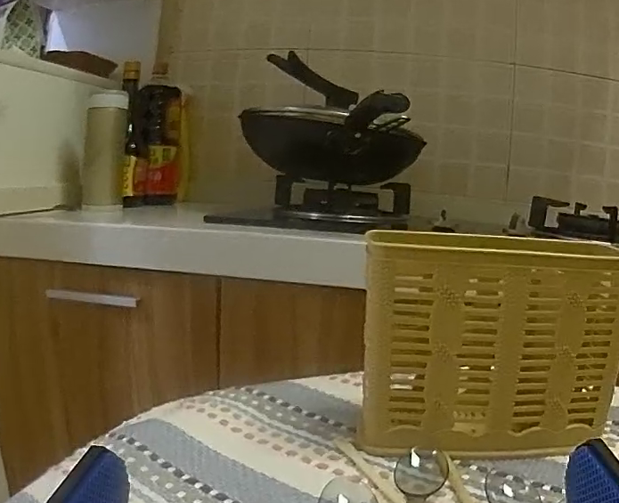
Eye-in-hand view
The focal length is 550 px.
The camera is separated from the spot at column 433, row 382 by 35 cm.
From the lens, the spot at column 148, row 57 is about 121 cm away.
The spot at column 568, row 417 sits 34 cm from the camera.
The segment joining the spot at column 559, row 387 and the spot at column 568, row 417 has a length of 3 cm.
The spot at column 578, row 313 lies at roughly 33 cm from the camera.
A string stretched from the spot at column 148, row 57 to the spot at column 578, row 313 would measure 116 cm.
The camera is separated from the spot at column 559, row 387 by 34 cm.
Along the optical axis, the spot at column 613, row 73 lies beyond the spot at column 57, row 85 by 17 cm.
